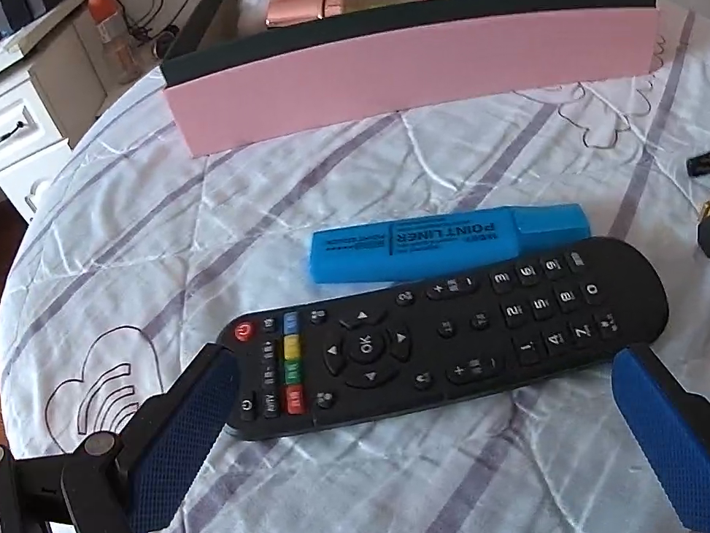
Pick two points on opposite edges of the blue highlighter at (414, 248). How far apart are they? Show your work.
Physical span ≈ 10.2 cm
Edges: (308, 262), (589, 226)
Span in pixels = sqrt((589 - 308)^2 + (262 - 226)^2) = 283 px
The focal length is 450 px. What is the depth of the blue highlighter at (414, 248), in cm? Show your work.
Depth = focal length * physical span / span in pixels = 450 * 10.2 / 283 = 16.2 cm
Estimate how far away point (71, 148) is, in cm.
78.3
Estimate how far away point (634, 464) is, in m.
0.10
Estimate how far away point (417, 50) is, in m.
0.21
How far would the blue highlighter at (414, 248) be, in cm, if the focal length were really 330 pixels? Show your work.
Depth = focal length * physical span / span in pixels = 330 * 10.2 / 283 = 11.9 cm
